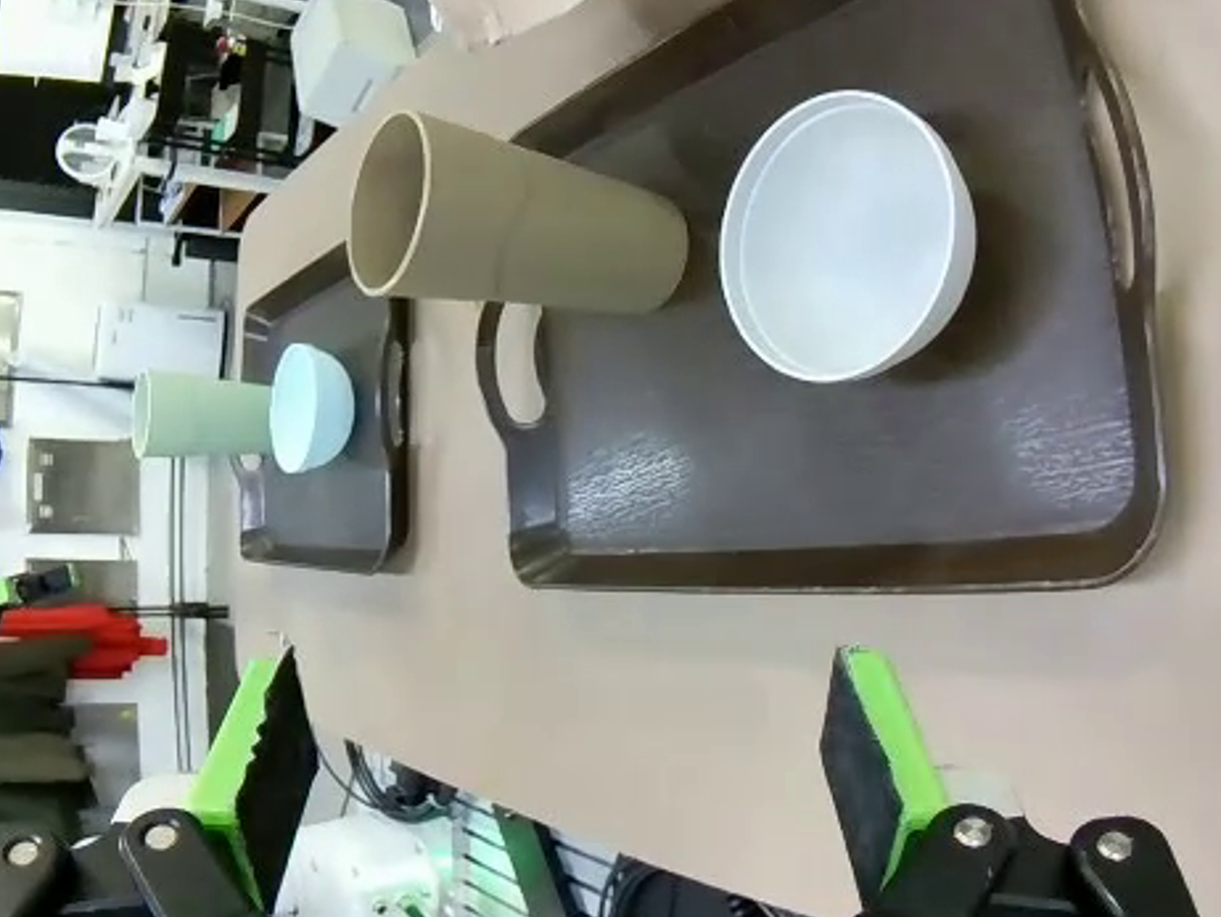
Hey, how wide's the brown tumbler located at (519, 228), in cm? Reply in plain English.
The estimated width of the brown tumbler located at (519, 228) is 7.2 cm.
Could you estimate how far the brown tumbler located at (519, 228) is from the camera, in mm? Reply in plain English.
The range from the camera to the brown tumbler located at (519, 228) is 430 mm.
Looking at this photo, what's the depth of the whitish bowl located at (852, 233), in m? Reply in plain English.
The z-distance from the camera to the whitish bowl located at (852, 233) is 0.386 m.
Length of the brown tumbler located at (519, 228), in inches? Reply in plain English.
The length of the brown tumbler located at (519, 228) is about 6.8 in.
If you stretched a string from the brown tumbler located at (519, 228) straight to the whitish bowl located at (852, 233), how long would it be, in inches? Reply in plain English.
The brown tumbler located at (519, 228) and the whitish bowl located at (852, 233) are 5.8 in apart.
